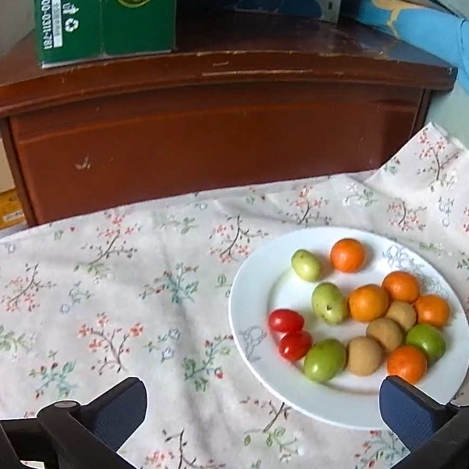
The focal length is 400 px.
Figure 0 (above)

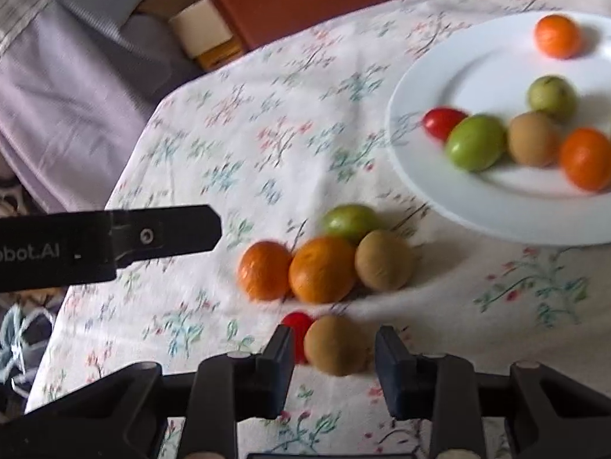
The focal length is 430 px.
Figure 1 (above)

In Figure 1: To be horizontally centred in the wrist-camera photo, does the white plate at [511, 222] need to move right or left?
Left

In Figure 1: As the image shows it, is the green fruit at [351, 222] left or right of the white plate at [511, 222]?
Left

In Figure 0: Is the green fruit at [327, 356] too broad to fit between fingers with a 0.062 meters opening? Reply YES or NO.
NO

